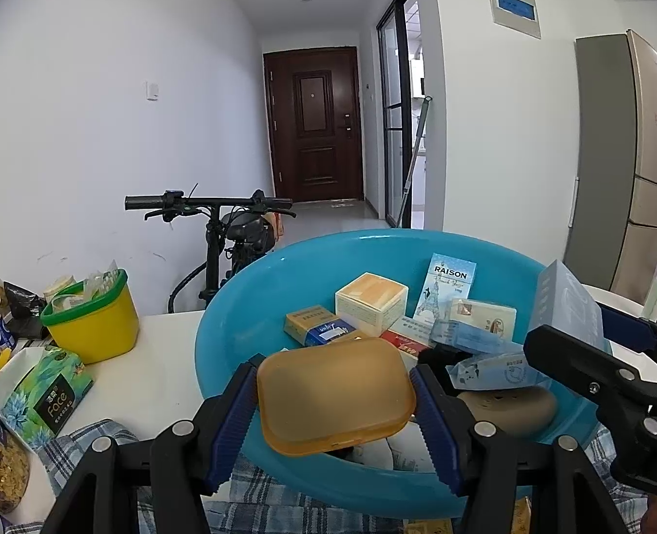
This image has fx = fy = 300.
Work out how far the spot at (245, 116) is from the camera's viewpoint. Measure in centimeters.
247.5 cm
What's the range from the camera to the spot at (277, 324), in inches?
12.0 in
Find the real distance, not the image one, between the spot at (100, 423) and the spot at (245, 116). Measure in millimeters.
2821 mm
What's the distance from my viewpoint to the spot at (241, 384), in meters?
0.096 m
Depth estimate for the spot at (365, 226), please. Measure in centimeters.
320.4 cm
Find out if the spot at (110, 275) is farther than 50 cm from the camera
nope
